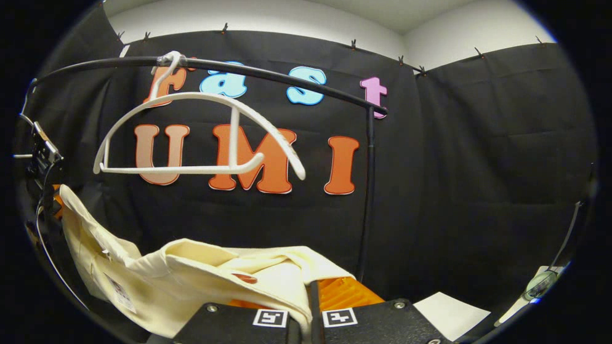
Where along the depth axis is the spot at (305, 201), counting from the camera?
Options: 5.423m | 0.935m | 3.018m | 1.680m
0.935m
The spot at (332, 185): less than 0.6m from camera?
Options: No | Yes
No
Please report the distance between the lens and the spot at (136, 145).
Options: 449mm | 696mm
696mm
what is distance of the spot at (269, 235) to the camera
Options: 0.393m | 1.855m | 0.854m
0.854m
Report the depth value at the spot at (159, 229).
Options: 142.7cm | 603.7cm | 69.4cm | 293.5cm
69.4cm
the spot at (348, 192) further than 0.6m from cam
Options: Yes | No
Yes
